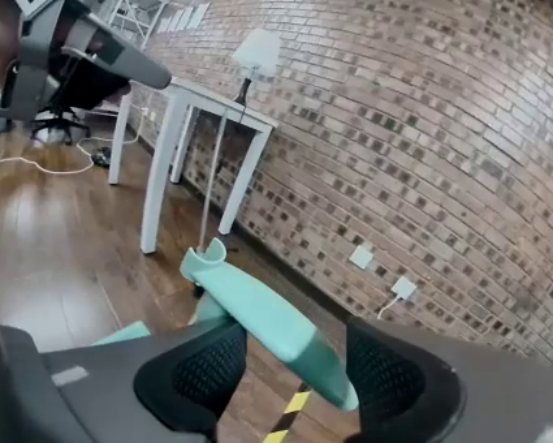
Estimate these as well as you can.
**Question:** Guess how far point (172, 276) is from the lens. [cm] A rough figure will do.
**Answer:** ~81 cm

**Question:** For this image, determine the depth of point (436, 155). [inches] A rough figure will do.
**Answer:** ~26 in

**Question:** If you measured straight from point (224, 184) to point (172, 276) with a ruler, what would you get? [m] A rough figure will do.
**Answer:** ~0.71 m

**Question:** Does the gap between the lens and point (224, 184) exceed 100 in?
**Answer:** no

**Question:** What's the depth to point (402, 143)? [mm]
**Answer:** ~719 mm

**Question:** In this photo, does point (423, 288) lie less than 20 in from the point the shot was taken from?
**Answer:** no

